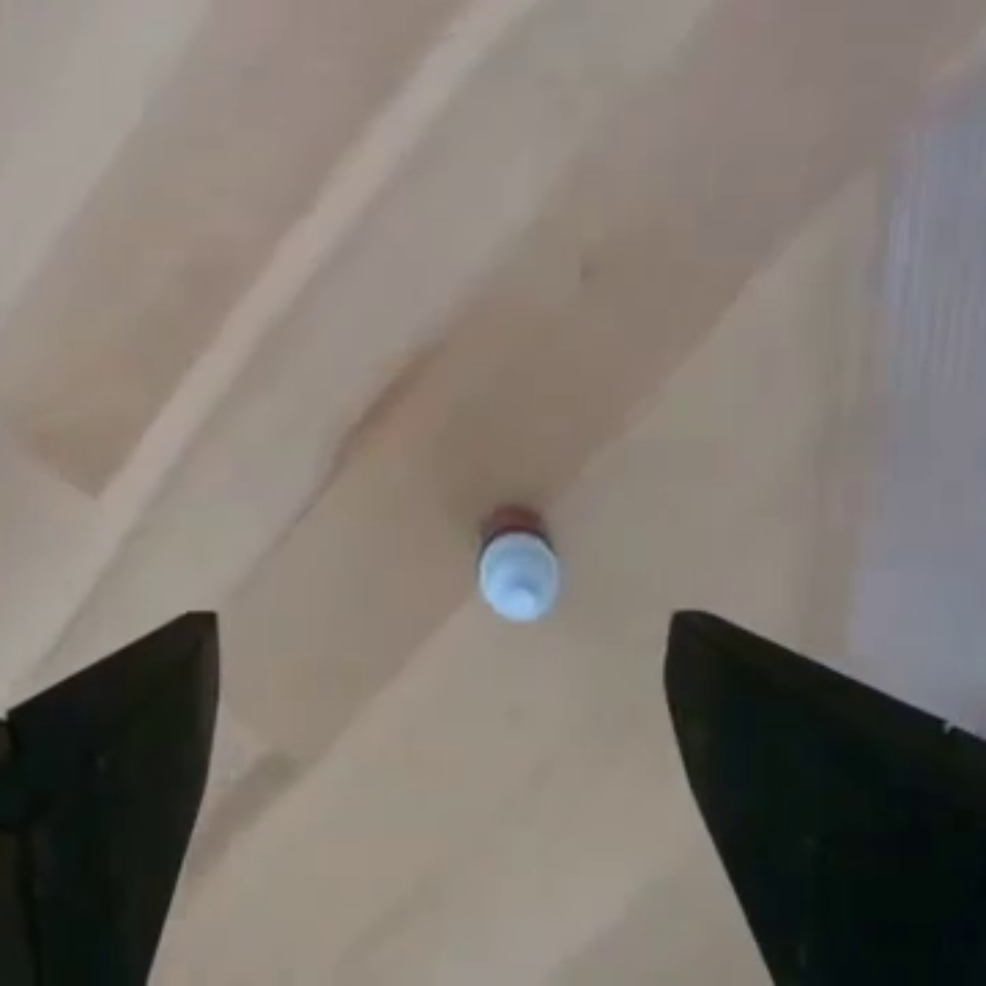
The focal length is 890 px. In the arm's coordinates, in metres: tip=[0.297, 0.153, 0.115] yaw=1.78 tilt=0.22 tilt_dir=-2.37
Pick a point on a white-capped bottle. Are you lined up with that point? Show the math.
White-capped bottle: pixel (516, 573)
Spot straight below the gripper: (467, 495)
Offset right in the image ≈ 0.011 m
Offset up in the image ≈ -0.014 m
Image right, in the arm's axes = (cos(yaw), sin(yaw)) = (cos(1.78), sin(1.78)) = (-0.208, 0.978)
Image up, in the arm's axes = (-sin(yaw), cos(yaw)) = (-0.978, -0.208)
Move = offset right × image right + offset up × image up = 0.011 × (-0.208, 0.978) + (-0.014) × (-0.978, -0.208) = (0.011, 0.014) m
New position = tip + move = (0.297, 0.153) + (0.011, 0.014) = (0.308, 0.167) m
Distance to move = √(0.011² + 0.014²) = 0.018 m
Lined up (within 0.02 m)? 0.018 < 0.02, so yes
